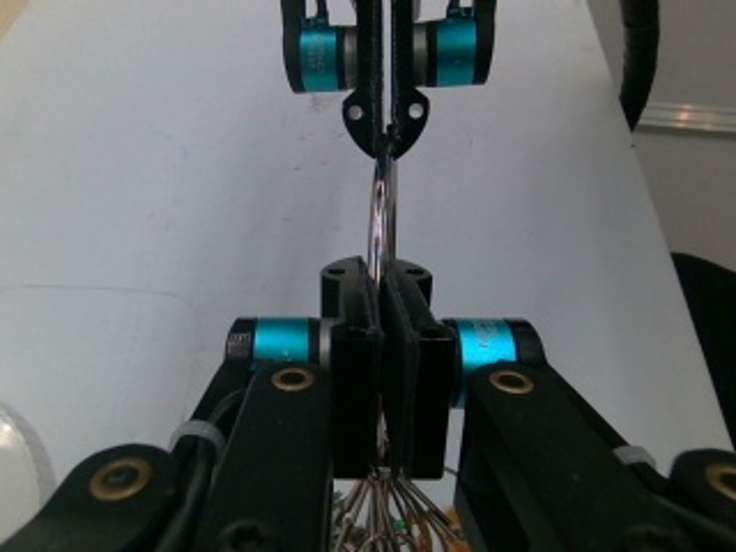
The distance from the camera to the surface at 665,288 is 29 centimeters.
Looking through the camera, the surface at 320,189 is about 32 centimeters away.
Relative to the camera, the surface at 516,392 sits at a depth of 7 centimeters.
